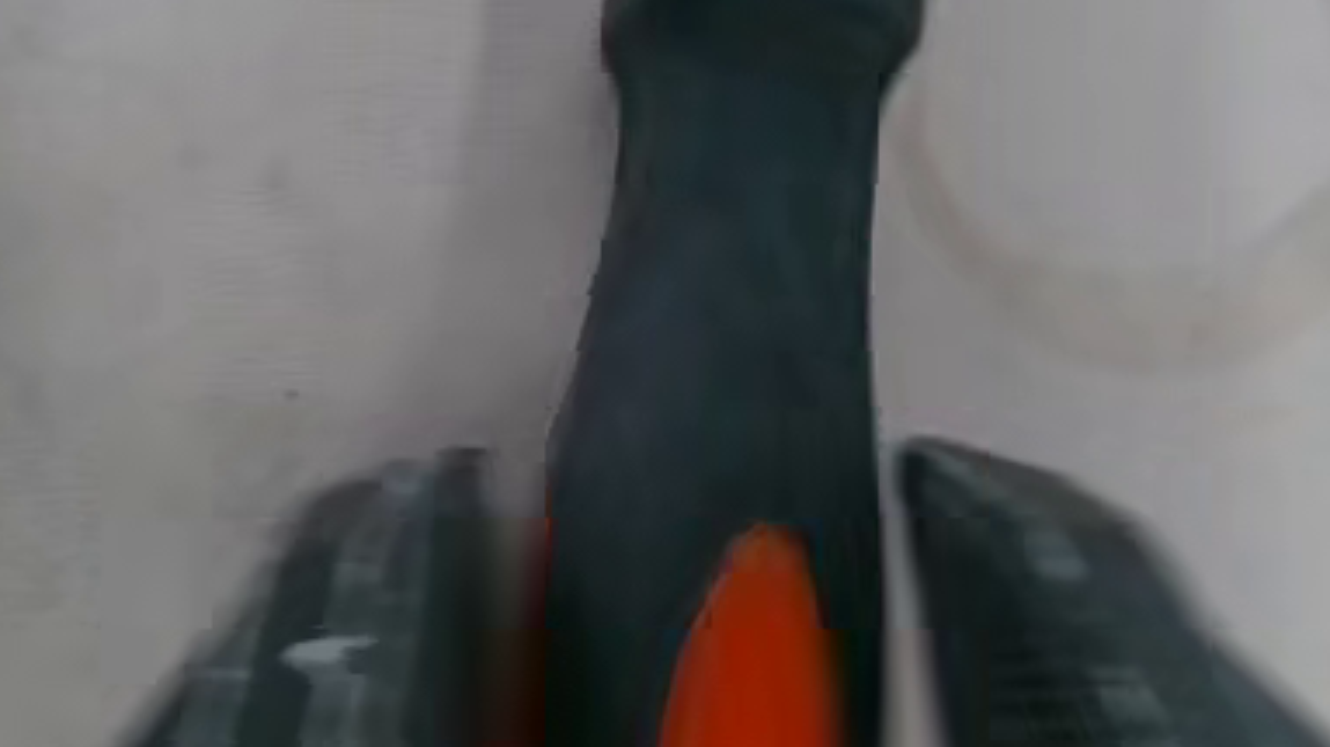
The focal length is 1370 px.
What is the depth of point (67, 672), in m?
0.100
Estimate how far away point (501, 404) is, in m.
0.109
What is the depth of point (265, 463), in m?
0.105
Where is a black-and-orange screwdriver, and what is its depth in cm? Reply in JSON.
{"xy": [730, 665], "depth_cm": 8.3}
